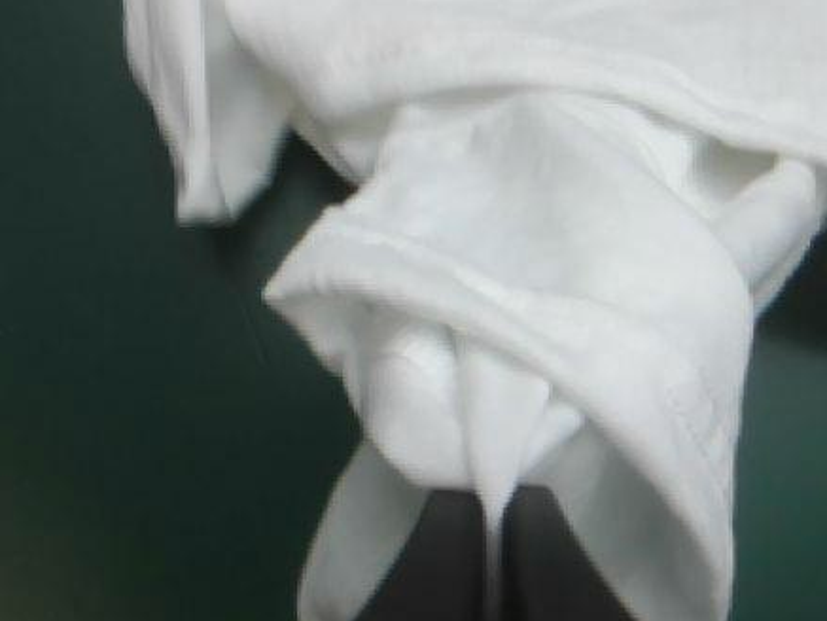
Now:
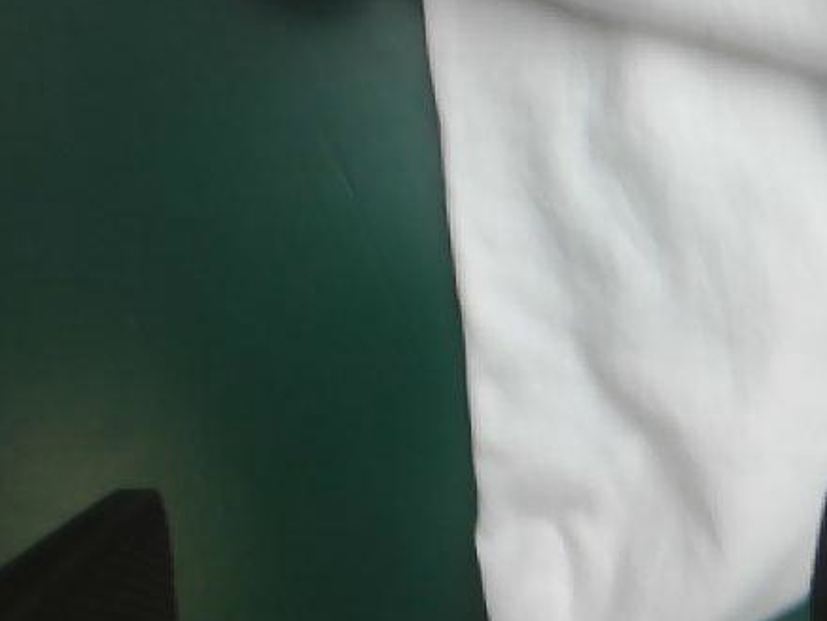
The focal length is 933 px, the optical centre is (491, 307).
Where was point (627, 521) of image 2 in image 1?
hidden
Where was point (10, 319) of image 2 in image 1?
out of view
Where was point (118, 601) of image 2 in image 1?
on the gripper
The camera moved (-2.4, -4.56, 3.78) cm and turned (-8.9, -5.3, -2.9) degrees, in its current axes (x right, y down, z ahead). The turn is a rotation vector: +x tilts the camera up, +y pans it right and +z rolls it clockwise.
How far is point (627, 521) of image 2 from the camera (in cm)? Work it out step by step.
In image 1: hidden, so can't triangulate
Depth: about 26.7 cm
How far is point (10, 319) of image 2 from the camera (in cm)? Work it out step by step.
In image 1: out of view, so can't triangulate
Depth: about 26.7 cm
